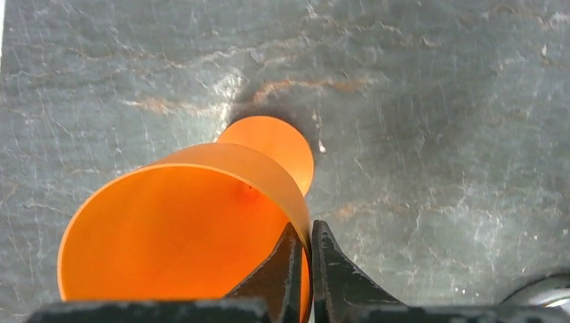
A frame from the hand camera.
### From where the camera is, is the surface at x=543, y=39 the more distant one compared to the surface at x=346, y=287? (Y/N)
Y

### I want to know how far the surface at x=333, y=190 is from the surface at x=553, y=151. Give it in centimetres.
17.9cm

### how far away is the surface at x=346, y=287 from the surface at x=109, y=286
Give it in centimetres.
9.8cm

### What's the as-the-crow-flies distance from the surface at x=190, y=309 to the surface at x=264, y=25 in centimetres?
26.1cm

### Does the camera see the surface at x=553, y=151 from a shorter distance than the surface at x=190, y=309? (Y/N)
N

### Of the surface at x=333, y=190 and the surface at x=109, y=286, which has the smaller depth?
the surface at x=109, y=286

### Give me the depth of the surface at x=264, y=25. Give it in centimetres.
27.2cm

